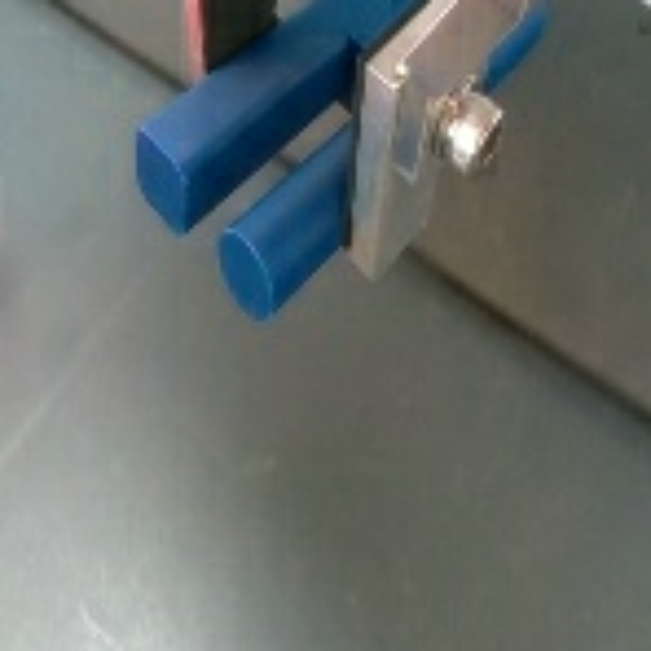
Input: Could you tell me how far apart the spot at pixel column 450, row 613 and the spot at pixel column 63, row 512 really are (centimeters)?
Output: 12.8
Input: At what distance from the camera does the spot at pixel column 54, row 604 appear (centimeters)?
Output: 21.1
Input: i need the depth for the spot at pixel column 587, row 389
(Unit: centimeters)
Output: 26.4
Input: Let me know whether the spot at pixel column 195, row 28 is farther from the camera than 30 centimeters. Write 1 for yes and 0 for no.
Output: 0
